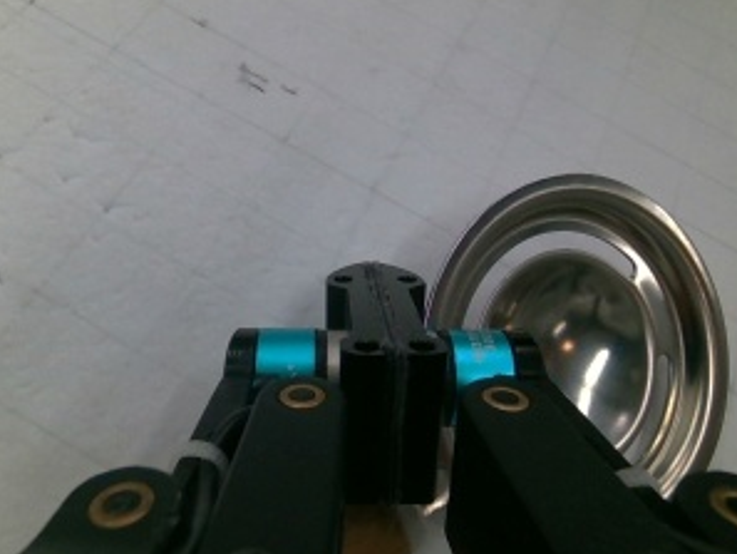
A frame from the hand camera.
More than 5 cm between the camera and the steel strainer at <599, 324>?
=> Yes.
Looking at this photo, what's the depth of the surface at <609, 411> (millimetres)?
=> 104 mm.
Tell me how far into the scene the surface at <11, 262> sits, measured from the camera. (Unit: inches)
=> 3.9 in.
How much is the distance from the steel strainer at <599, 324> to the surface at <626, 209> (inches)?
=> 0.9 in.
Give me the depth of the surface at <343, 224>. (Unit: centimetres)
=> 12.3 cm.
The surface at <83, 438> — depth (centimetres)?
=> 9.2 cm.
